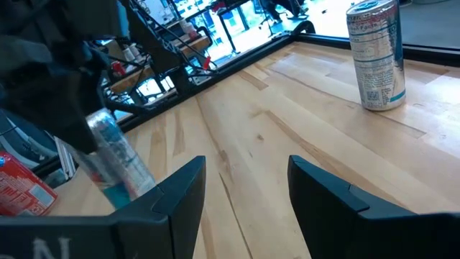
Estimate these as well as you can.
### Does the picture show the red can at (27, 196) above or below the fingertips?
Below.

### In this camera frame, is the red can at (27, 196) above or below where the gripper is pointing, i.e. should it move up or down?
Down.

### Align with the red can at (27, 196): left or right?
Left.

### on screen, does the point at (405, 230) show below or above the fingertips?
Below.

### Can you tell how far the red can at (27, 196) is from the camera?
363 mm.

